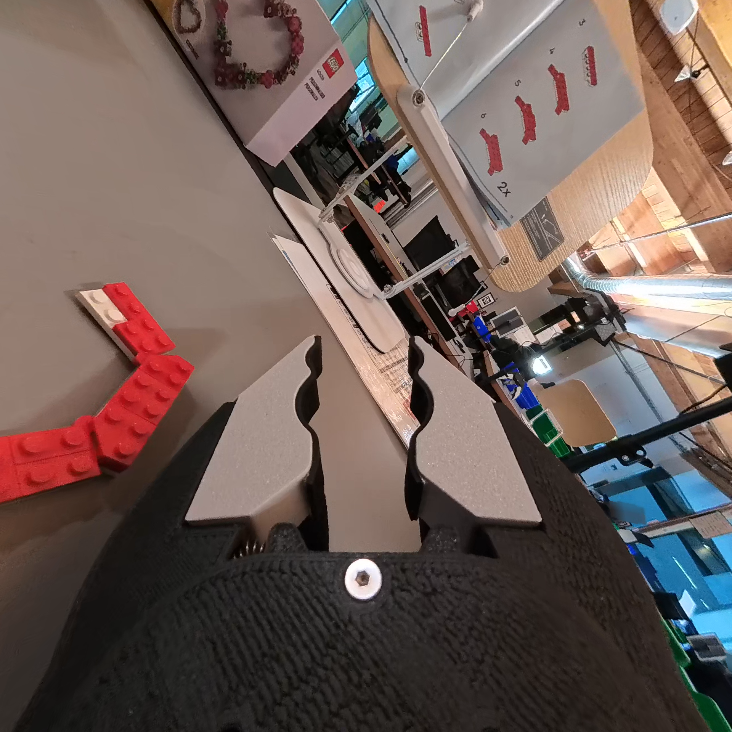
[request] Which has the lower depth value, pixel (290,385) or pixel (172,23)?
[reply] Pixel (290,385).
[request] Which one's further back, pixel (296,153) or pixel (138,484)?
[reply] Pixel (296,153).
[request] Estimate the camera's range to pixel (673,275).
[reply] Approximately 3.482 m.
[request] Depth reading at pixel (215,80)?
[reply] Approximately 0.335 m.
